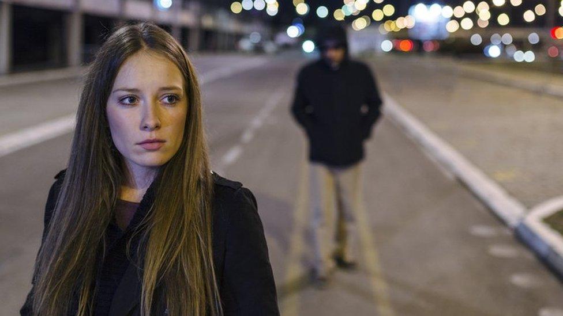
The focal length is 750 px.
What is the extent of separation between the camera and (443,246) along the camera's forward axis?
26.4 feet

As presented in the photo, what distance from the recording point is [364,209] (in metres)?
9.77

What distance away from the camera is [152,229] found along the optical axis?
181 cm

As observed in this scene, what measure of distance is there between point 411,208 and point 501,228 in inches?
52.9

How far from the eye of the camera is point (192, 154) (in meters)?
1.90

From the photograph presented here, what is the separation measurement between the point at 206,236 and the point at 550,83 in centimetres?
3750

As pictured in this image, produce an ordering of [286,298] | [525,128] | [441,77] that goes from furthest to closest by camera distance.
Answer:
[441,77]
[525,128]
[286,298]

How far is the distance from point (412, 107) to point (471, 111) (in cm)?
222

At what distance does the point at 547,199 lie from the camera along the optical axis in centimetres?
1017

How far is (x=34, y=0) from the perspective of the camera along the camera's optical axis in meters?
36.3

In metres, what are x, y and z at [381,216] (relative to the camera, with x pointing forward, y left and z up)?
(9.34, -1.23, -0.73)

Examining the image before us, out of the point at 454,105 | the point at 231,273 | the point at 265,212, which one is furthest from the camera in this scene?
the point at 454,105

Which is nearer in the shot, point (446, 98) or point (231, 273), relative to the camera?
point (231, 273)

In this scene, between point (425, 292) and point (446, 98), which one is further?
point (446, 98)

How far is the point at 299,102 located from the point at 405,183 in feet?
17.3

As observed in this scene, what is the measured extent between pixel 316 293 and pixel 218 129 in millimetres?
12405

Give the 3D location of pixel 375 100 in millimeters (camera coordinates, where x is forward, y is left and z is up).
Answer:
(6828, -856, 523)

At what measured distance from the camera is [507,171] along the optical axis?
495 inches

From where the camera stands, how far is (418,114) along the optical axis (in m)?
23.2

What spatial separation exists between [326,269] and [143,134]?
4901mm

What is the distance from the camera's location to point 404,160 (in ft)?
46.9

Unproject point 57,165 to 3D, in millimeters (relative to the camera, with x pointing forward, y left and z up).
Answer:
(12734, 3793, -127)

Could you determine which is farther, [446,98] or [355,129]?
[446,98]
